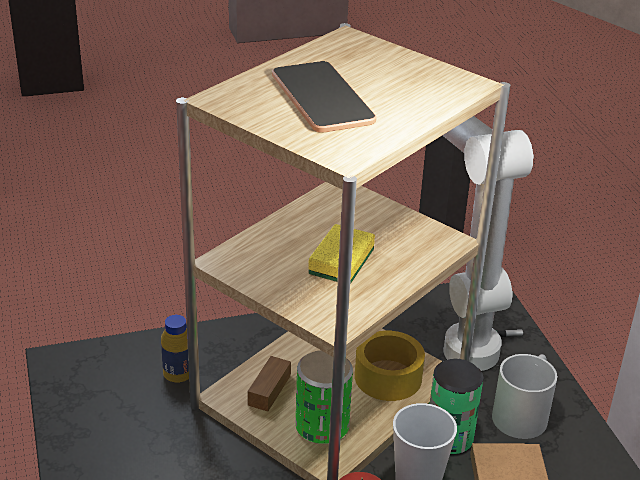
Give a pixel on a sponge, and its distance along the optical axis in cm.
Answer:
[329,254], 138.0 cm

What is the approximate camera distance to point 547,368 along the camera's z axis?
4.965ft

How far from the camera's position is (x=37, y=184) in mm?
3304

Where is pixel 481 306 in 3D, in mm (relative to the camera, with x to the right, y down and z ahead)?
(232, 95, 1556)

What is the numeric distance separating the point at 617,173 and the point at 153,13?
199.6 cm

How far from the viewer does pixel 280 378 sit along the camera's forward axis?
1530 mm

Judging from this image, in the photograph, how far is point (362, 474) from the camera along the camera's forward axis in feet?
4.430

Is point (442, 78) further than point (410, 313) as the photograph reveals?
No

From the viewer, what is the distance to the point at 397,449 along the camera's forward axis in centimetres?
136.7

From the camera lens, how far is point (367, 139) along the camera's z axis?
1203 mm

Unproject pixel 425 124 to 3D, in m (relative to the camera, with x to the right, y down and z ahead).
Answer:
(0.120, -0.132, 1.236)

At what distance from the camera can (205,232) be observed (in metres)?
3.123

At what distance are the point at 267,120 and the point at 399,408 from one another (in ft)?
1.659

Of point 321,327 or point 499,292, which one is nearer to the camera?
point 321,327

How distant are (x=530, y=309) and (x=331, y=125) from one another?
1784mm

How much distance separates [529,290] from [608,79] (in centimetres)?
140.5

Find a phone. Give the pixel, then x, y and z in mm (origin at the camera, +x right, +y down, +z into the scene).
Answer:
[323,96], at (4, -168, 1267)

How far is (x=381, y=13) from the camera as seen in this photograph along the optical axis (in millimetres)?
4469
